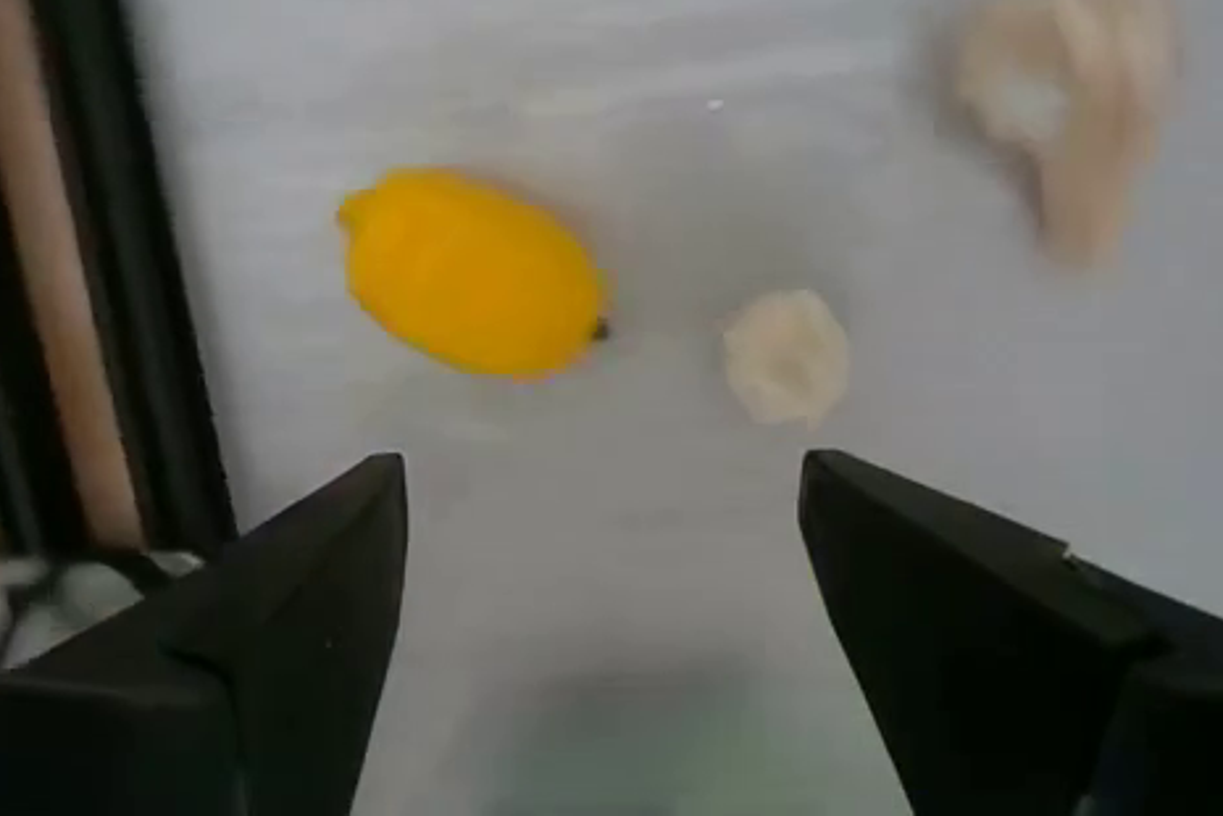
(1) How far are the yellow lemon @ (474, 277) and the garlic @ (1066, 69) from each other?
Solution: 139 mm.
